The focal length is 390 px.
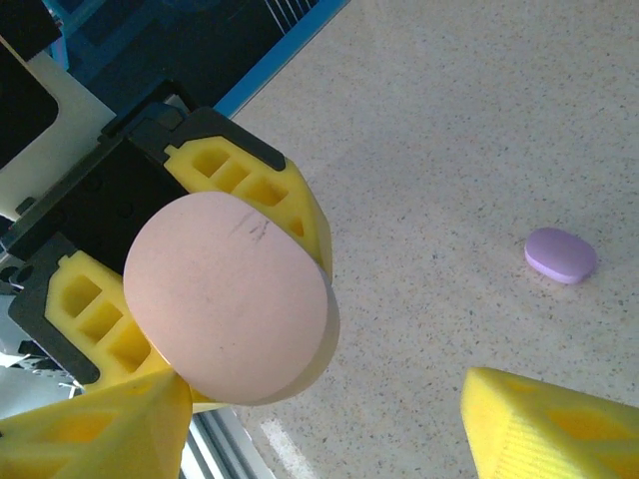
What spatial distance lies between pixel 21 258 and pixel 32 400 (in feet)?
2.073

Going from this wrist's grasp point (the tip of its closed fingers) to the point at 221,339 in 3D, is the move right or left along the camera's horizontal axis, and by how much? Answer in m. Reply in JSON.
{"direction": "left", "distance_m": 0.023}

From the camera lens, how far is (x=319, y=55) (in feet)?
2.215

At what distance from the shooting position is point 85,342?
0.104m

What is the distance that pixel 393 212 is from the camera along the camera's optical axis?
472mm

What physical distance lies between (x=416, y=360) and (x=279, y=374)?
13.02 inches

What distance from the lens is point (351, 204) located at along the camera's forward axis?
1.651 ft

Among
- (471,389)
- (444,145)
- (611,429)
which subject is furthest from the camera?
(444,145)

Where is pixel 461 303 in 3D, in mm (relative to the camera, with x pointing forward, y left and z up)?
(391, -141, -61)

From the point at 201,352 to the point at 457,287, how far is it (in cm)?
35.6

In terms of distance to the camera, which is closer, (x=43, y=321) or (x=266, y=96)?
(x=43, y=321)

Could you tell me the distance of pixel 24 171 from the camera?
0.407ft

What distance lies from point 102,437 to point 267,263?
0.044 m

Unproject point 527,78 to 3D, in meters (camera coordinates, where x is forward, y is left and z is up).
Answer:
(0.480, -0.256, 0.205)

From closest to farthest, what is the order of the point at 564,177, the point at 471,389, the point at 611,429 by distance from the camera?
the point at 611,429 < the point at 471,389 < the point at 564,177

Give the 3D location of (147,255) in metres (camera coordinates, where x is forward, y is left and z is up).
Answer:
(0.098, 0.044, -0.003)

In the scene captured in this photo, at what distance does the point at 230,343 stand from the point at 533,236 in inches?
14.20

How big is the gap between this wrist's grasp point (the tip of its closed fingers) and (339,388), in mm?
330

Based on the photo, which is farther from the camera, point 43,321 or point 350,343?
point 350,343

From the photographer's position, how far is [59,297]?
109 millimetres

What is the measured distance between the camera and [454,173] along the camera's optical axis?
1.517 feet

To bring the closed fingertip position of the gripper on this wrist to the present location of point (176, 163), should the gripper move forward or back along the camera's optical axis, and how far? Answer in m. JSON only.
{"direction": "forward", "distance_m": 0.030}

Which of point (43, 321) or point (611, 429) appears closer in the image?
point (611, 429)

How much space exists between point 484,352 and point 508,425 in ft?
1.053

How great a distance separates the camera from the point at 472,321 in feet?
1.245

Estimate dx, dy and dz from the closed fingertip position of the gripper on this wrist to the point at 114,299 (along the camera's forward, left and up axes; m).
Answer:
(0.014, 0.058, 0.019)

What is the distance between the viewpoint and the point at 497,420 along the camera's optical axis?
76 millimetres
